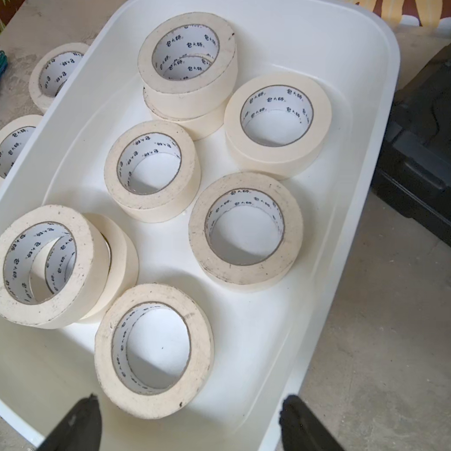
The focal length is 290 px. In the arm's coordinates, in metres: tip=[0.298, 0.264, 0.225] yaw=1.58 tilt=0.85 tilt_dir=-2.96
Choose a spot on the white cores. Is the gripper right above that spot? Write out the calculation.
White cores: at (267, 98)
Where the gripper would land: (226, 383)
Offset right in the image ≈ 0.063 m
Offset up in the image ≈ 0.304 m
Image right, in the arm's axes = (cos(yaw), sin(yaw)) = (cos(1.58), sin(1.58)) = (-0.009, 1.000)
Image up, in the arm's axes = (-sin(yaw), cos(yaw)) = (-1.000, -0.009)
Move = offset right × image right + offset up × image up = 0.063 × (-0.009, 1.000) + 0.304 × (-1.000, -0.009) = (-0.305, 0.060) m
Target = tip + move = (0.298, 0.264) + (-0.305, 0.060) = (-0.007, 0.324) m
Distance to move = √((-0.305)² + 0.060²) = 0.311 m
Lined up (within 0.02 m)? 0.311 ≥ 0.02, so no
